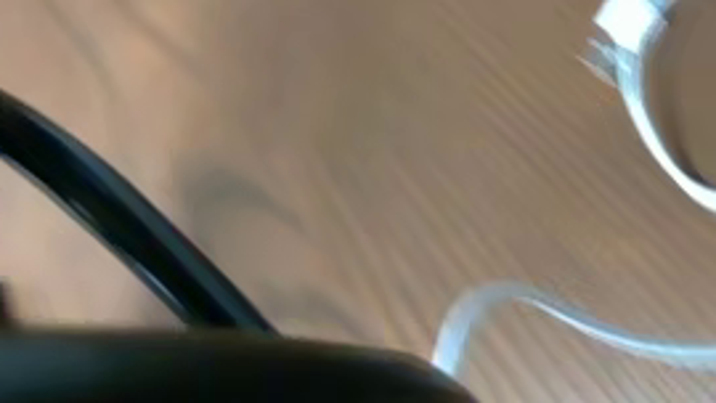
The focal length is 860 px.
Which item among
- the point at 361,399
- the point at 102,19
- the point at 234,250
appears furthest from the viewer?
the point at 102,19

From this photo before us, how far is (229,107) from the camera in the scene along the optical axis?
440 mm

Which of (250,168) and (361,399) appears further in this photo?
(250,168)

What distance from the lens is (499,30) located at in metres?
0.319

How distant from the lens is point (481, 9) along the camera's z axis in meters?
0.330

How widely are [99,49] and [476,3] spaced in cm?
32.0

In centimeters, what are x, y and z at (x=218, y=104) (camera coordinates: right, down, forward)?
(-6.8, -4.7, 44.7)

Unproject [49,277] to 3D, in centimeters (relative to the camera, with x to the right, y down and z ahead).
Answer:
(-17.9, 4.6, 52.7)

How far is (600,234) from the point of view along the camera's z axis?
25.8 centimetres

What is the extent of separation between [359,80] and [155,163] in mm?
153

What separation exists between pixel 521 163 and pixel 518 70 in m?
0.037

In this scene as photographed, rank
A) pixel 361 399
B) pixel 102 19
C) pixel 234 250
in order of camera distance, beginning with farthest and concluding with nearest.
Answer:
1. pixel 102 19
2. pixel 234 250
3. pixel 361 399

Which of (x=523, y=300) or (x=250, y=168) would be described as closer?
(x=523, y=300)

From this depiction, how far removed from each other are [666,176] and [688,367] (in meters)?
0.058

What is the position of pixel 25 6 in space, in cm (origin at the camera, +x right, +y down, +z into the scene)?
(-24.9, -14.5, 70.0)

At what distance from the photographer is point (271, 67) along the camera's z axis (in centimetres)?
42.3

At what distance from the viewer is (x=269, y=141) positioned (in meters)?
0.405

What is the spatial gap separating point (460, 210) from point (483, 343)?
0.168 feet

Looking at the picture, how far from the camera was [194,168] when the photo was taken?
445mm

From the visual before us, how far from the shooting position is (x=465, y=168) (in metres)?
0.310

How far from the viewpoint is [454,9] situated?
0.342m

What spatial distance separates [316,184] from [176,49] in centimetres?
17.2
